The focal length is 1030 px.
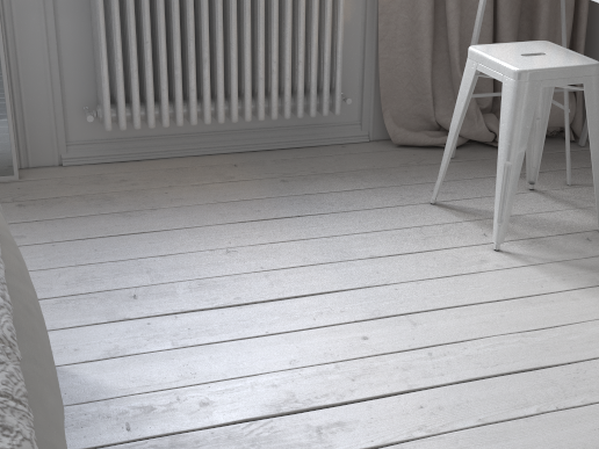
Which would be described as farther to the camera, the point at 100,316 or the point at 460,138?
the point at 460,138

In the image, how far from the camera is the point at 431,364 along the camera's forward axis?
2.42 m

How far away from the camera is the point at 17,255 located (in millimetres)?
1852

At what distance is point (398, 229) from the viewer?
10.4ft

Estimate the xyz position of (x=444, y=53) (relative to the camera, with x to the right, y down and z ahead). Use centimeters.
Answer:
(53, -63, 379)

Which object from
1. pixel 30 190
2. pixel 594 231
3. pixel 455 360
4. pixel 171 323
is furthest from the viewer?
pixel 30 190

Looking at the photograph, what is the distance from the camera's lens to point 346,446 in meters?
2.12

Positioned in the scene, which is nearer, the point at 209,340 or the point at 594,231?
the point at 209,340

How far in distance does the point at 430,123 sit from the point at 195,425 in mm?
2014

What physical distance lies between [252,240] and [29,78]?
988 mm

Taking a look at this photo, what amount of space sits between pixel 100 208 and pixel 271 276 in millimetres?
709

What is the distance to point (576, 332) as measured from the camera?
2.57 m

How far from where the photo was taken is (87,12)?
11.4 ft

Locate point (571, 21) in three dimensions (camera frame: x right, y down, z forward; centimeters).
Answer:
(101, -76, 380)

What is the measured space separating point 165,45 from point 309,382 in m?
1.53

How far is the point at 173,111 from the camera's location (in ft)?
11.8

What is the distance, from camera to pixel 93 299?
2.71 m

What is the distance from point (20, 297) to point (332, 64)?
2225mm

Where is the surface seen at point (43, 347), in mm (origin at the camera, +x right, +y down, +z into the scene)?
(-382, 186, 1580)

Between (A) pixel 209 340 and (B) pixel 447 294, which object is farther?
(B) pixel 447 294

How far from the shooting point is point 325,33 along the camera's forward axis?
3605mm

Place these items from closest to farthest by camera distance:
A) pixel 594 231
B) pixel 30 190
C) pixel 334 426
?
1. pixel 334 426
2. pixel 594 231
3. pixel 30 190

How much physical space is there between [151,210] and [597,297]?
54.6 inches
